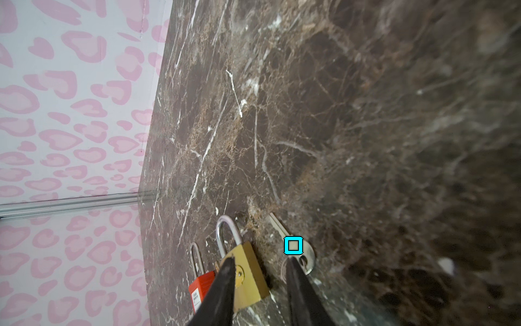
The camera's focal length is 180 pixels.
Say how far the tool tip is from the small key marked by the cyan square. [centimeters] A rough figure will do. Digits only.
4
